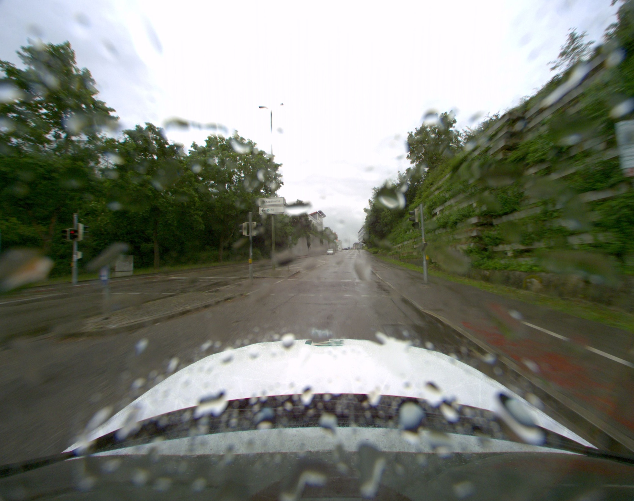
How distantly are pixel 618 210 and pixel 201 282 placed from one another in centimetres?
1455

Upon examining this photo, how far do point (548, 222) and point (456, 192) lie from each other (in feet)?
21.4

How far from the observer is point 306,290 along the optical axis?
8970 millimetres

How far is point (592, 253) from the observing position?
601 centimetres

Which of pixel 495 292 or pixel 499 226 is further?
pixel 499 226

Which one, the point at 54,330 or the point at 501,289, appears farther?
the point at 501,289

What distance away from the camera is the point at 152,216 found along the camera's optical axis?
1684cm

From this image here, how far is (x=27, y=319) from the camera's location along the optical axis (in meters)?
5.58

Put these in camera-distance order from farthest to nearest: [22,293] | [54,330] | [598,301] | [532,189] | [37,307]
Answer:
1. [22,293]
2. [532,189]
3. [37,307]
4. [598,301]
5. [54,330]

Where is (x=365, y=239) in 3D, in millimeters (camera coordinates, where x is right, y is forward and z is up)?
(13748, 74367, 2982)

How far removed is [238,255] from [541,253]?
30.3 m

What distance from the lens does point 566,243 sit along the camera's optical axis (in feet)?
22.7

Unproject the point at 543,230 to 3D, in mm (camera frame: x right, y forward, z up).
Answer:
(7214, 7693, 582)

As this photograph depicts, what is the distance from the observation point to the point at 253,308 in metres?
6.38

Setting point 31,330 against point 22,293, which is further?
point 22,293

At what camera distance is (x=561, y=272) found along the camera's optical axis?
622cm

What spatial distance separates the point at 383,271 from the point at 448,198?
602 cm

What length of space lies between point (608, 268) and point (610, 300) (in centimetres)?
65

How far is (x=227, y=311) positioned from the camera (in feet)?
20.0

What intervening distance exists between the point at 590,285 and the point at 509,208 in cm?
483

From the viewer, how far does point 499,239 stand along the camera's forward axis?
32.1 feet

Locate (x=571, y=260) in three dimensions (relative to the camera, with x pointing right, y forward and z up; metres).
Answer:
(6.68, 6.33, -0.31)

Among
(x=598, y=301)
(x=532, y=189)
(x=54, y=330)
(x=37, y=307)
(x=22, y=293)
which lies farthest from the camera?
(x=22, y=293)
